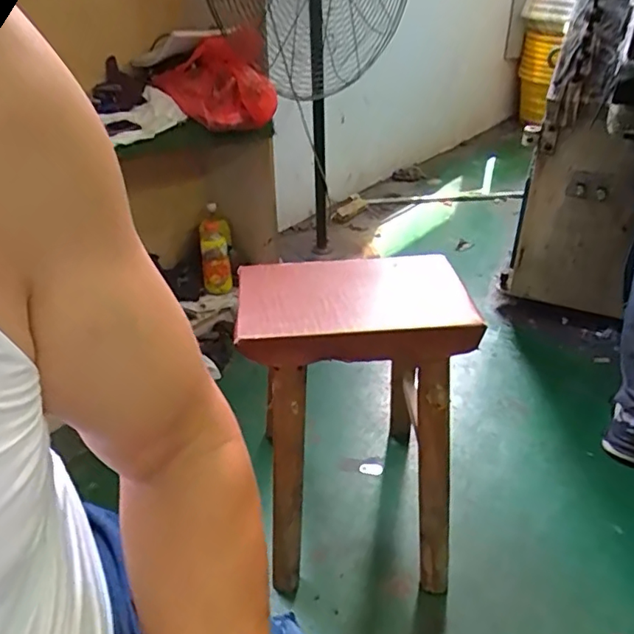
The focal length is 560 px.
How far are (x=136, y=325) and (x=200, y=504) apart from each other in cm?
12.8

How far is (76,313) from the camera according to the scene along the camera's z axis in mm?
243

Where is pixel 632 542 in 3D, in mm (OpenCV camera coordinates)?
(616, 441, 1097)

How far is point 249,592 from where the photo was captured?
0.332m

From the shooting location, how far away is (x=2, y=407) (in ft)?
0.684

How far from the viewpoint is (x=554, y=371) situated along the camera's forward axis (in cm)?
157.0

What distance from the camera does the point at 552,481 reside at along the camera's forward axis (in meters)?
1.204

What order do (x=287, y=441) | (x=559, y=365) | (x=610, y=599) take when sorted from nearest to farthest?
(x=287, y=441) → (x=610, y=599) → (x=559, y=365)

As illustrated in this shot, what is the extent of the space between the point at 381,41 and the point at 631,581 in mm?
1653

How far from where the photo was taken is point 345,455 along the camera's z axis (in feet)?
4.211

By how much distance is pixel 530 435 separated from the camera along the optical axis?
131.3cm

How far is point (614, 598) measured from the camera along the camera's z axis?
100.8cm

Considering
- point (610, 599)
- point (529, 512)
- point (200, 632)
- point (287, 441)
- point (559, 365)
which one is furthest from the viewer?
point (559, 365)

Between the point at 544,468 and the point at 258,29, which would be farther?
the point at 258,29

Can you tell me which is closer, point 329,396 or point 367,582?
point 367,582

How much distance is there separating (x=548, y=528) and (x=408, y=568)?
30.6 centimetres

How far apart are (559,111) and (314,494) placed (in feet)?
3.729

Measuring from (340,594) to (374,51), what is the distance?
1641mm

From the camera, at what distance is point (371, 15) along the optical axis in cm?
176.1

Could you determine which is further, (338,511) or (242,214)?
(242,214)

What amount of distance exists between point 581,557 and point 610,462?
11.07 inches

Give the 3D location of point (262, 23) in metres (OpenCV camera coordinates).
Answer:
(-0.142, -0.772, 1.477)

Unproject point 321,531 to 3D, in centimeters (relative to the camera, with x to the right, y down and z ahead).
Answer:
(0.8, 43.3, 113.3)
